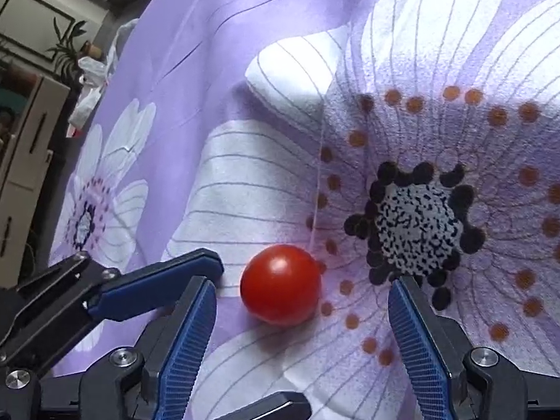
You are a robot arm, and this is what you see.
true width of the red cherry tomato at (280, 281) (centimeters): 3.0
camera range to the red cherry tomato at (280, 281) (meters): 0.137
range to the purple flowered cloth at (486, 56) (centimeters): 10.8
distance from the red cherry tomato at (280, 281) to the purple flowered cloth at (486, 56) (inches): 4.2
